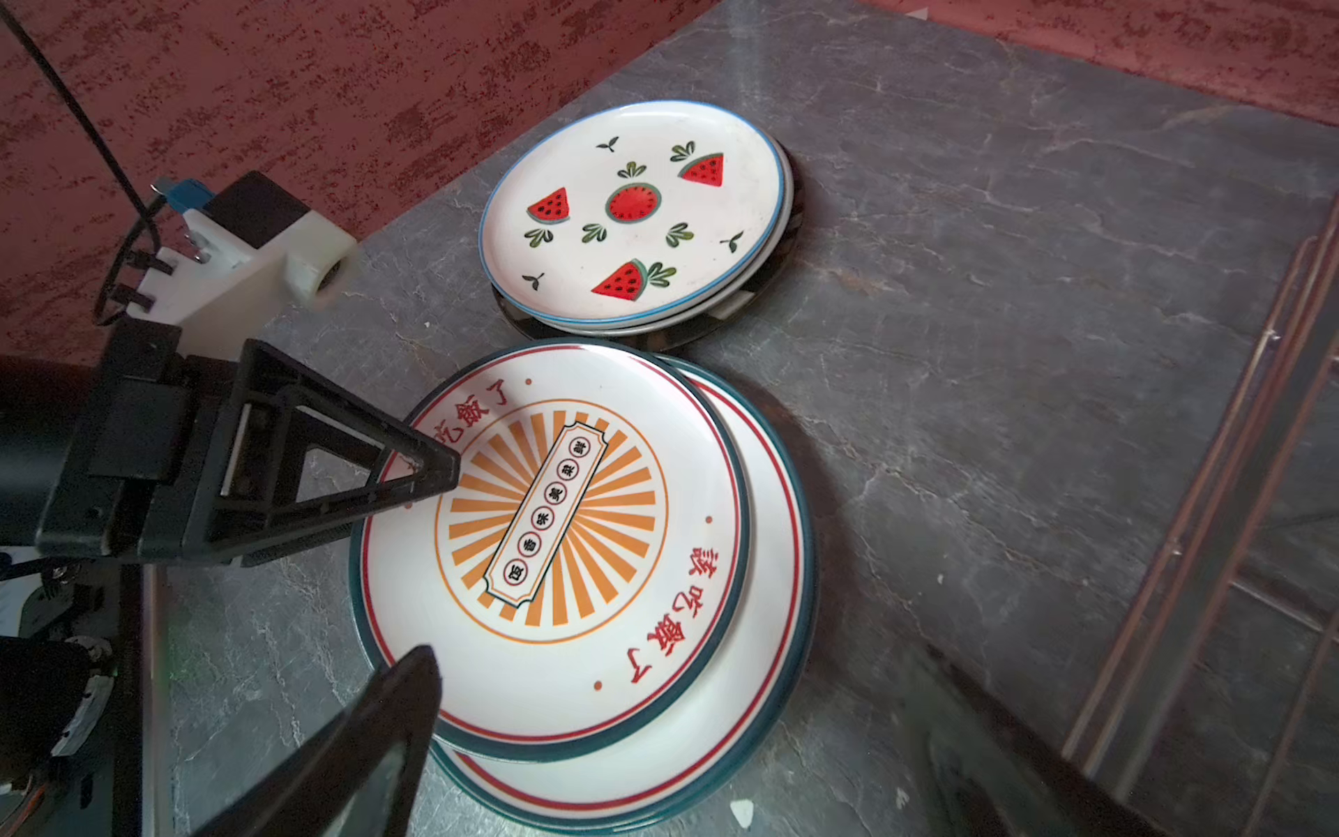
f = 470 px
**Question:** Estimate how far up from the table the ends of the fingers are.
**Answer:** 132 mm

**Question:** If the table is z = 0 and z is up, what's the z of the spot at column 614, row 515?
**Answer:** 30 mm

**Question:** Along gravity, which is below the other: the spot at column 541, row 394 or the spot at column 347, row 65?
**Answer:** The spot at column 541, row 394

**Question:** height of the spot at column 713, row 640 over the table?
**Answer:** 28 mm

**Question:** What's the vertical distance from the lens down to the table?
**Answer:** 235 mm

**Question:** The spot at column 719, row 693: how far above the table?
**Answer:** 27 mm

